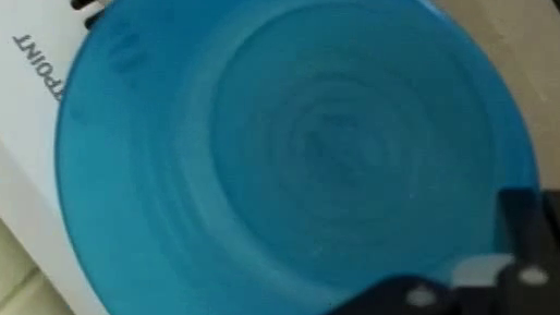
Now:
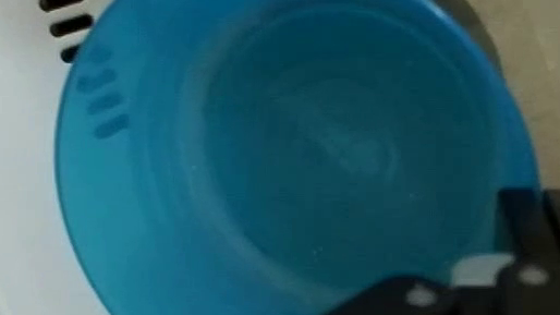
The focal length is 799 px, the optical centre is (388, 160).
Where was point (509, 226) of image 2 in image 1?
on the gripper
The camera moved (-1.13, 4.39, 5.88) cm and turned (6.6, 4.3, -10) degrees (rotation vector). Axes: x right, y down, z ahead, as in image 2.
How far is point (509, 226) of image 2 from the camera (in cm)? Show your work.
Match in image 1: it moves with the camera, so can't triangulate
Estimated depth ≈ 15.1 cm
